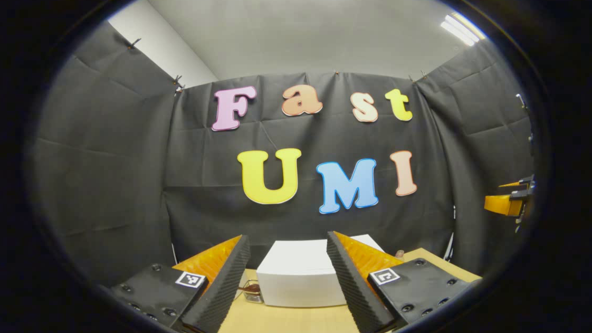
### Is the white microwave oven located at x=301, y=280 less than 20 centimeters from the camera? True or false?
False

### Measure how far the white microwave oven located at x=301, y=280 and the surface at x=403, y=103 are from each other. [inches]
55.2 inches

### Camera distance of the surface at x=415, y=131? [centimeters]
97.9 centimeters

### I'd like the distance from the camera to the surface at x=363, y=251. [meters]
0.104 meters

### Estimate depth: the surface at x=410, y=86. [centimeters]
106.8 centimeters

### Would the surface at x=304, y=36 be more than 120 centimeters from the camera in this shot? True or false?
True

